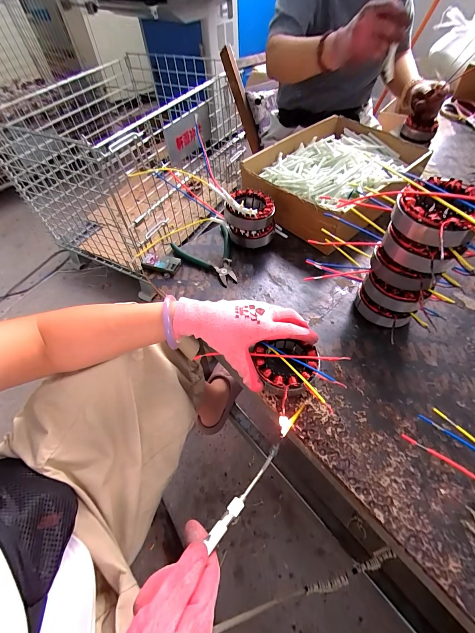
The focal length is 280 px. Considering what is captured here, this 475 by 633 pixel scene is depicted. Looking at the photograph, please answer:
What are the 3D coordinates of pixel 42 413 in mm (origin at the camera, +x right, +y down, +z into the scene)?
(-250, 124, 365)

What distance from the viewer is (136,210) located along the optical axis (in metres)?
0.965

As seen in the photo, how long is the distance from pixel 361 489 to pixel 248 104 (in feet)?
4.070

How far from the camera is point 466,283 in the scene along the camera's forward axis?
480 millimetres

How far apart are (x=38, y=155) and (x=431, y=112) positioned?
1.176m

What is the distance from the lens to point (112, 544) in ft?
1.176

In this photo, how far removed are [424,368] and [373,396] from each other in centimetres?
8.9

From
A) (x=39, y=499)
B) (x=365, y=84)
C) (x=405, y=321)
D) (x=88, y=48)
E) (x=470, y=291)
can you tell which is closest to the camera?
(x=39, y=499)

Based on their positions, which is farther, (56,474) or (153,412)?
(153,412)

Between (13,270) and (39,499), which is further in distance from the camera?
(13,270)

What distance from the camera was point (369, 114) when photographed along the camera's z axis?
0.935m

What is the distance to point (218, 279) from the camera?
1.653ft

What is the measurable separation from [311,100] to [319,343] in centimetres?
77.2

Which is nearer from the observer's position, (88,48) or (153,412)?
(153,412)

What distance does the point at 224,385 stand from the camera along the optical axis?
0.725 meters

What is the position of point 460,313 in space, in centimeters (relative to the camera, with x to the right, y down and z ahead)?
(35.0, -0.5, 44.6)

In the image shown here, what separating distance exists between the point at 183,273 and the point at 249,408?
570mm

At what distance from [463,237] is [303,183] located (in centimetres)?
28.9

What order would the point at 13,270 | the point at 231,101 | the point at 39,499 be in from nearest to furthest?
the point at 39,499
the point at 231,101
the point at 13,270

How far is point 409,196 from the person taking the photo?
310 mm

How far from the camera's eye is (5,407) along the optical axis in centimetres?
98.5

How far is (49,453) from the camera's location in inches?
13.75

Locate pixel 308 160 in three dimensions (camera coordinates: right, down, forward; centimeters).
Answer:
(14.4, -31.6, 57.7)
